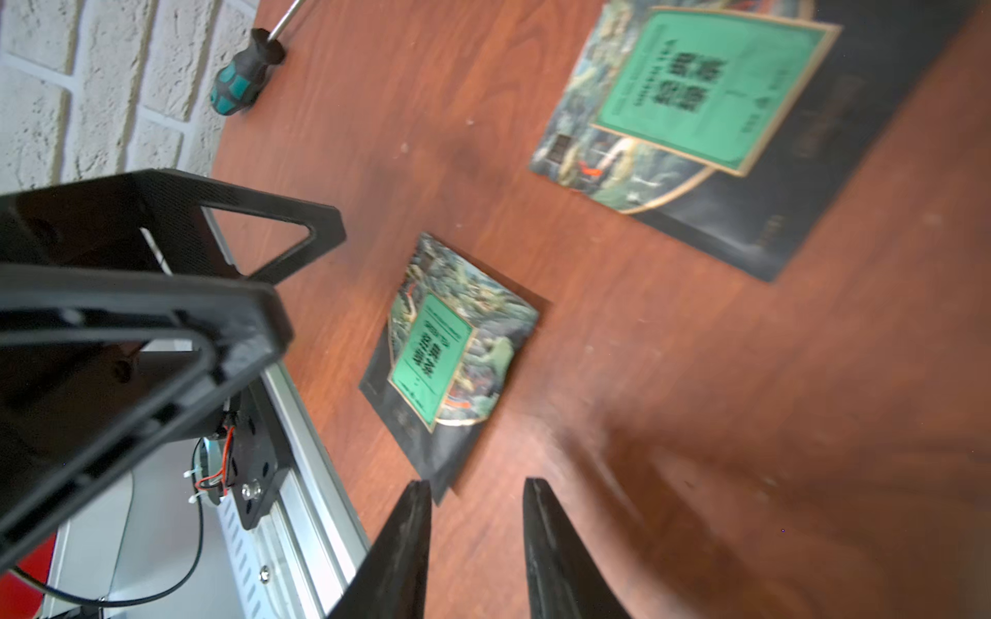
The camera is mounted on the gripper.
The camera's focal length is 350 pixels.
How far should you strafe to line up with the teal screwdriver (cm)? 21.4cm left
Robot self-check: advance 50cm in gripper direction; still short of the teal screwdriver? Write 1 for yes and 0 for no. 0
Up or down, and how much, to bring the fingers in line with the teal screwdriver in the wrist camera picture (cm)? 11.4cm up
